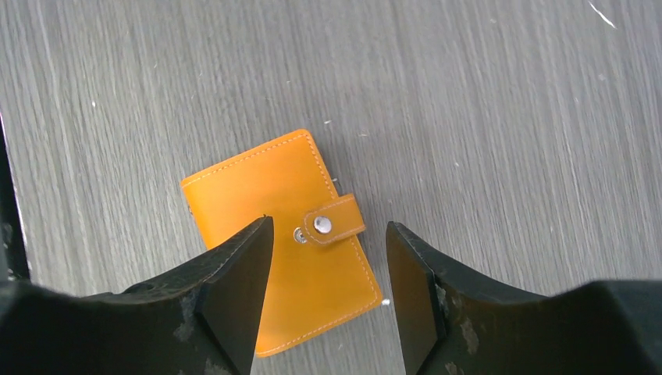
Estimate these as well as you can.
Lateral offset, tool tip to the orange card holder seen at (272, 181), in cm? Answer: 2.9 centimetres left
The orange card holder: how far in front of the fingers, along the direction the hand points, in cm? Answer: Approx. 3.3 centimetres
